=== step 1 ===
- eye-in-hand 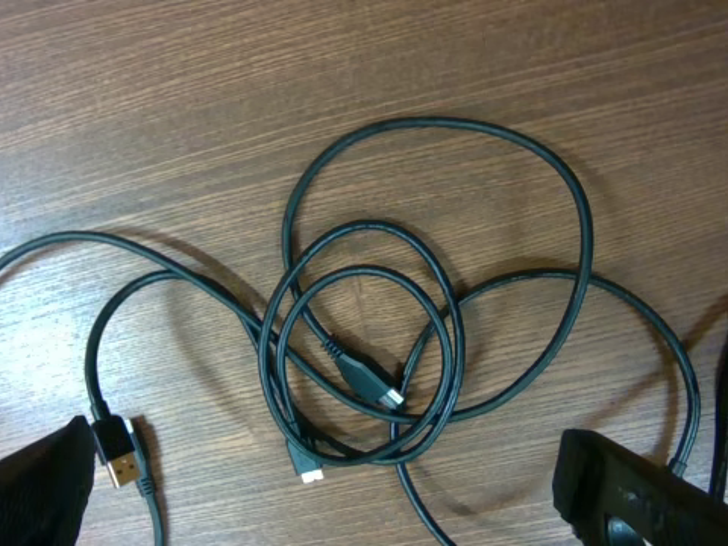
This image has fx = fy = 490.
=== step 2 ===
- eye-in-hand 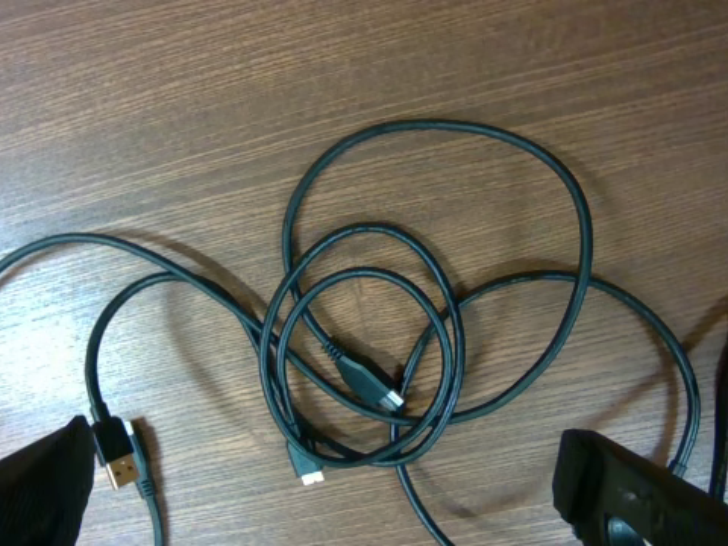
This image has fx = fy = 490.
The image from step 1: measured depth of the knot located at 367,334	27.6 cm
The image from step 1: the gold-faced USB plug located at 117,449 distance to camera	26.4 cm
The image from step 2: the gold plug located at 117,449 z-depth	26.4 cm
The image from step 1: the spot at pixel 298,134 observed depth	27.5 cm
